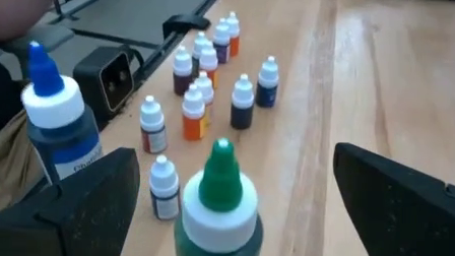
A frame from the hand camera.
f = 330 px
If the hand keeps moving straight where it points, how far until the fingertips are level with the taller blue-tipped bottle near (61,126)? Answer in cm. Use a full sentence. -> Ignoring sideways offset, the taller blue-tipped bottle near (61,126) is ahead of the fingertips along the gripper's axis by 5.3 centimetres.
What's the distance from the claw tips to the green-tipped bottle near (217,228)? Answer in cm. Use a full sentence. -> From the fingertips, the distance to the green-tipped bottle near (217,228) comes to 2.5 centimetres.
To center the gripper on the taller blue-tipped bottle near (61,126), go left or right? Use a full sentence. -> In this image, the taller blue-tipped bottle near (61,126) sits on the gripper's left.
